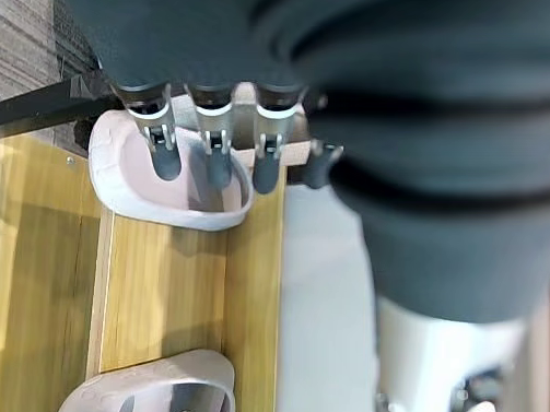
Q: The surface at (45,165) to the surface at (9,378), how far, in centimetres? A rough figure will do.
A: roughly 23 centimetres
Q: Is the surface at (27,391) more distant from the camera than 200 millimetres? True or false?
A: true
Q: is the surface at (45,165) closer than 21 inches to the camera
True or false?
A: true
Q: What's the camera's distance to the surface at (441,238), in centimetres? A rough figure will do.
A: roughly 6 centimetres
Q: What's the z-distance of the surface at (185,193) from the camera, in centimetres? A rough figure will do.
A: roughly 30 centimetres
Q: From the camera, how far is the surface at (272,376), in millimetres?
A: roughly 382 millimetres
